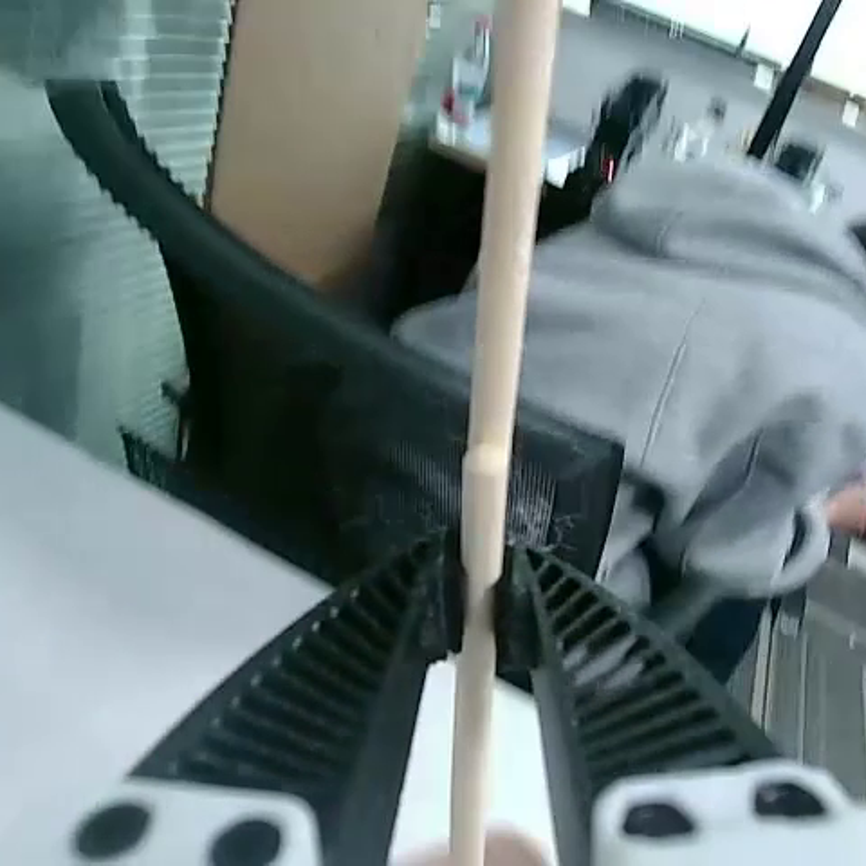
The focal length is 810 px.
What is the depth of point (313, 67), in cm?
110.3
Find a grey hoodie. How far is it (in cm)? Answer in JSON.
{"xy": [699, 325], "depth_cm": 72.5}
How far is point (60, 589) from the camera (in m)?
0.441
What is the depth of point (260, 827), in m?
0.072
